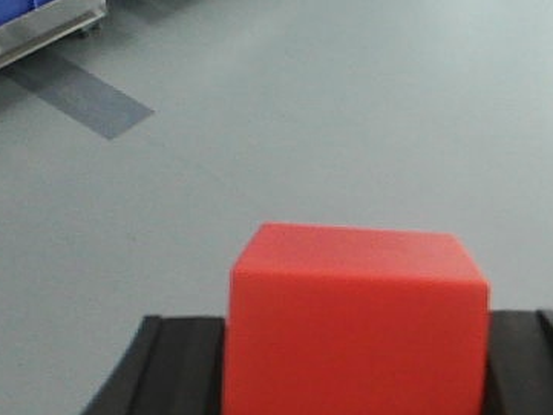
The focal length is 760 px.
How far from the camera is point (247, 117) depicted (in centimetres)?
175.2

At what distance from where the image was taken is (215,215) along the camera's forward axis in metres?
1.53

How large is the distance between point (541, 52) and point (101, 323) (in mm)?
1293

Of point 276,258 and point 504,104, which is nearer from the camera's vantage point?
point 276,258

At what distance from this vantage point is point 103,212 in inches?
60.89

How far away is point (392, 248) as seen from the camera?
11.7cm

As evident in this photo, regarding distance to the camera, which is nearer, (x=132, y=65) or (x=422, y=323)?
(x=422, y=323)

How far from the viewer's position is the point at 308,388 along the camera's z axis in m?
0.11

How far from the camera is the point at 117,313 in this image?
4.485 feet

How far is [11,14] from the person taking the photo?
5.360 feet

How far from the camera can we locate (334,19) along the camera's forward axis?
2062 millimetres

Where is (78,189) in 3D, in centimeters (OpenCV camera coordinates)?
(-39.9, -3.9, 159.6)

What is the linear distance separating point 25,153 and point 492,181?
1.00 m

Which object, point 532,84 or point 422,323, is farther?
point 532,84

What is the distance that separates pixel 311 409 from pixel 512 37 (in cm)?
203.4

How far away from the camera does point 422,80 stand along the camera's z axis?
184.3cm

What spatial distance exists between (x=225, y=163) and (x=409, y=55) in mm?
612

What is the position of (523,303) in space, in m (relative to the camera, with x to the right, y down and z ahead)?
(0.445, 0.175, 1.352)

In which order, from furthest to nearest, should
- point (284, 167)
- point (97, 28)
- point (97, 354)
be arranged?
point (97, 28) → point (284, 167) → point (97, 354)

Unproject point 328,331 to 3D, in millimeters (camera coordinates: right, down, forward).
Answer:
(7, 17, 106)

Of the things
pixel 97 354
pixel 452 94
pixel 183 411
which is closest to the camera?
pixel 183 411

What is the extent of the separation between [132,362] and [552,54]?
1994 millimetres

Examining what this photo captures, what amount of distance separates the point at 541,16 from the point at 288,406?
7.089ft
